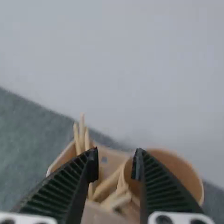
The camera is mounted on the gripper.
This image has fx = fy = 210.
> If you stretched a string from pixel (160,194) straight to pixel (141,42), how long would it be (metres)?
about 0.309 m
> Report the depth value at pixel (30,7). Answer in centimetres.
about 41.6 cm
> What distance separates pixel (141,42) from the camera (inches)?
about 14.0 in
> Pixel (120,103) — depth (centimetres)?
about 44.3 cm
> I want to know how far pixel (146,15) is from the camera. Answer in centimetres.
about 32.8 cm
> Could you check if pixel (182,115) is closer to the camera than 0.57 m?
yep
